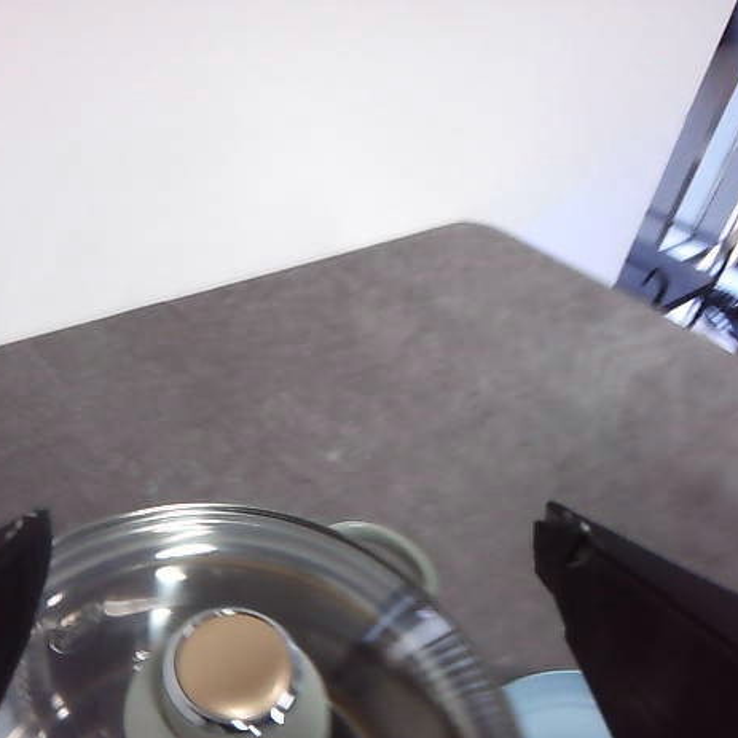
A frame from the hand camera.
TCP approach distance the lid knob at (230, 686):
8 centimeters
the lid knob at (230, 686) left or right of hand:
left
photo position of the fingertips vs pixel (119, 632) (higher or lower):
higher
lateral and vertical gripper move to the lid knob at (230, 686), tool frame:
left 2 centimeters, down 11 centimeters
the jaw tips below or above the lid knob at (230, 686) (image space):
above
